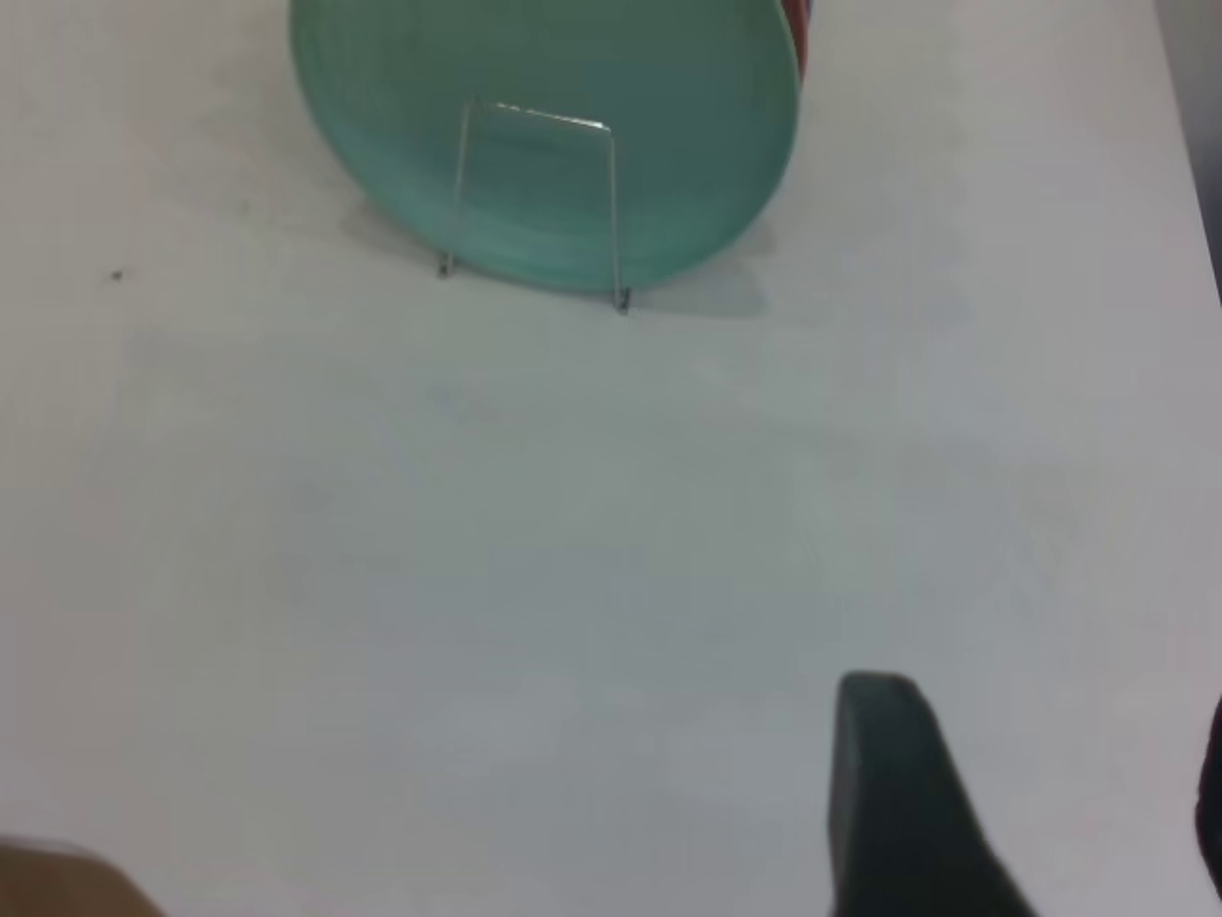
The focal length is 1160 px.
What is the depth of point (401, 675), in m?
0.44
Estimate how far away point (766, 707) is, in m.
0.45
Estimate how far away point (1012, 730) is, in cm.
45.3
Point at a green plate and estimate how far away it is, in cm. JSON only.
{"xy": [552, 41], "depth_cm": 49.5}
